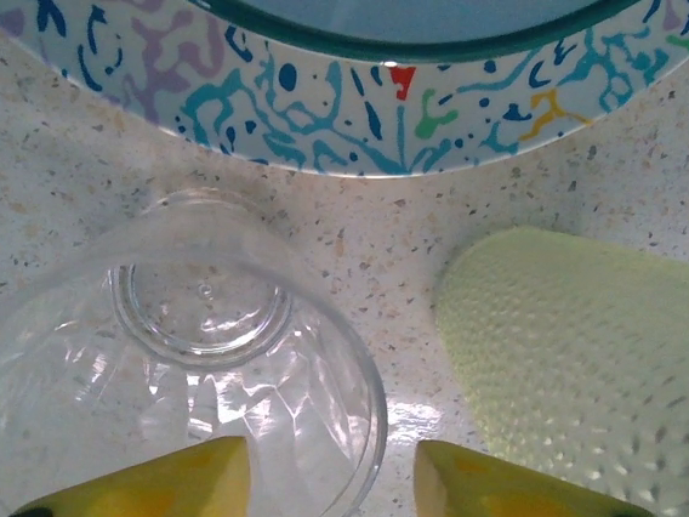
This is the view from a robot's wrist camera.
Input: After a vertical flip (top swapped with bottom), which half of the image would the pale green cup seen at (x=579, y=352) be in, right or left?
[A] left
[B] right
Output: B
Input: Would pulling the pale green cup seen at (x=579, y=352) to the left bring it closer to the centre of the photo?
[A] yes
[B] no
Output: A
